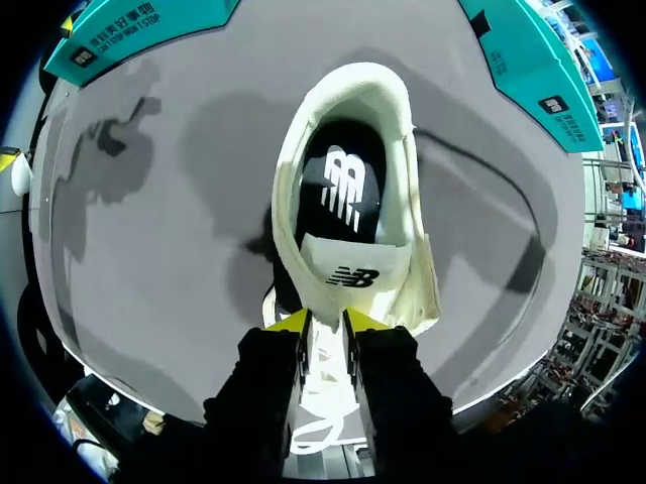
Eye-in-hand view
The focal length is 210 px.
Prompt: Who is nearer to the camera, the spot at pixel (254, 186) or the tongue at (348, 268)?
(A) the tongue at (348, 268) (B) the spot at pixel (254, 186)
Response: (A) the tongue at (348, 268)

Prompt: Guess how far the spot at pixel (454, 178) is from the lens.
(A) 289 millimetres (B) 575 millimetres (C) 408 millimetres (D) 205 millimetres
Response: (D) 205 millimetres

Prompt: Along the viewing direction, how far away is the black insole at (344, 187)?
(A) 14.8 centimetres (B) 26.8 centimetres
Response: (A) 14.8 centimetres

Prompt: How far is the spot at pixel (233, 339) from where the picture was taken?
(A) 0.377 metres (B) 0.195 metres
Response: (B) 0.195 metres

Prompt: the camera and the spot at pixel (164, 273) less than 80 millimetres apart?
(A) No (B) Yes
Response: (A) No

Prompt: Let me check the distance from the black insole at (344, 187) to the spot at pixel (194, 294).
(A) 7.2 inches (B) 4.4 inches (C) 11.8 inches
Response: (A) 7.2 inches

